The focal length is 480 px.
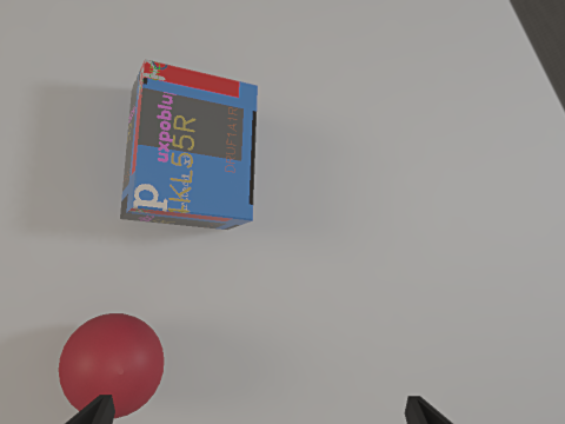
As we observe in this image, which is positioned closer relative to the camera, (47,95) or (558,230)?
(47,95)

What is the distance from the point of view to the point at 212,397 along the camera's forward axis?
24.0 centimetres

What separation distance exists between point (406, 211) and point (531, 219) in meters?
0.12

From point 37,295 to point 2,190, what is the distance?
50 millimetres

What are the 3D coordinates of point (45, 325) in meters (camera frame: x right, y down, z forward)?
(-0.106, 0.051, 0.211)

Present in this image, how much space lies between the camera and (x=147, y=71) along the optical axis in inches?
8.44

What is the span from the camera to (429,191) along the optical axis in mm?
328

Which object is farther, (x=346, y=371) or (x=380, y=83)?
(x=380, y=83)

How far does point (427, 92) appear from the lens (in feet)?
1.12

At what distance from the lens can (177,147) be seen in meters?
0.21

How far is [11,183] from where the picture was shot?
0.21 metres

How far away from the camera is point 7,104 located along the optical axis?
8.57 inches

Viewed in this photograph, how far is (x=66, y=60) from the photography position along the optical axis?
23.3 centimetres

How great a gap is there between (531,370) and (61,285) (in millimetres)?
312

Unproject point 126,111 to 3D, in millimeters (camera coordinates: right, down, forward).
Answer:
(-80, -51, 243)

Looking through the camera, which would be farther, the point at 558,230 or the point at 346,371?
the point at 558,230

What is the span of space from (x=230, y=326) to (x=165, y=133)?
10.4 cm
